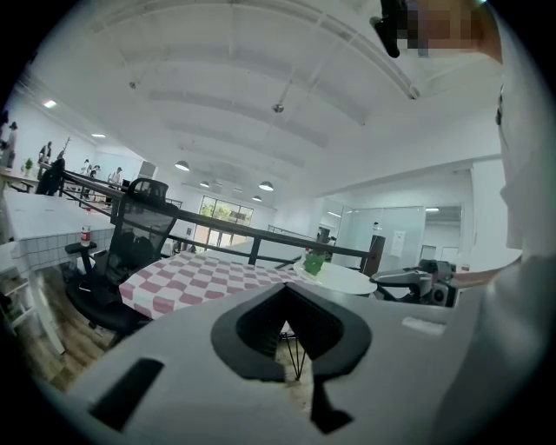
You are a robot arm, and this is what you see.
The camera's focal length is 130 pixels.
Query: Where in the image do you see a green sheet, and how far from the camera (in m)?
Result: I don't see any green sheet in this image.
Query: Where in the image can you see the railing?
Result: column 218, row 225
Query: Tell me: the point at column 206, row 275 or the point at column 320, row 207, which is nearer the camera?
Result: The point at column 206, row 275
